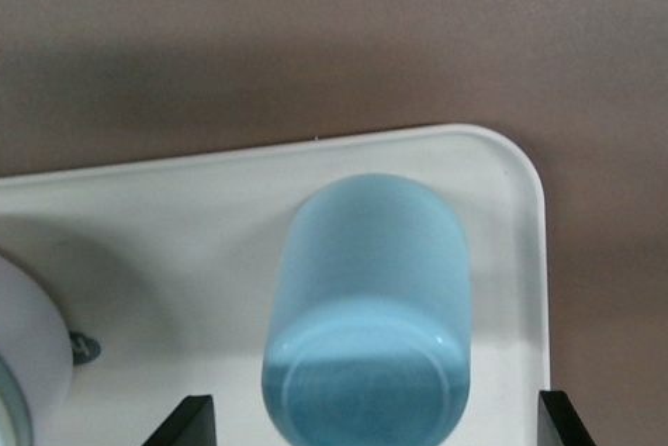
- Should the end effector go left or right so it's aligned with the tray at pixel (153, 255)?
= left
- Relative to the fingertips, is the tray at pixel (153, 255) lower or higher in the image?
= higher
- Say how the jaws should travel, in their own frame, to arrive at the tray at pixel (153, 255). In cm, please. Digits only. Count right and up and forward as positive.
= -9.3, 3.4, 5.5
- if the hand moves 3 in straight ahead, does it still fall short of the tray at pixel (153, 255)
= no
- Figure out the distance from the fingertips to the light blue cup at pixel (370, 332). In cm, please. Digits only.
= 4.1
